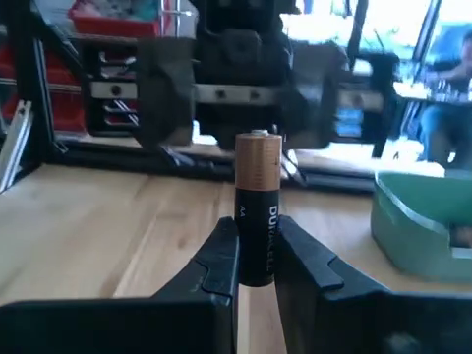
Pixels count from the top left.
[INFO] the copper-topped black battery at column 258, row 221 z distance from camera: 10 cm
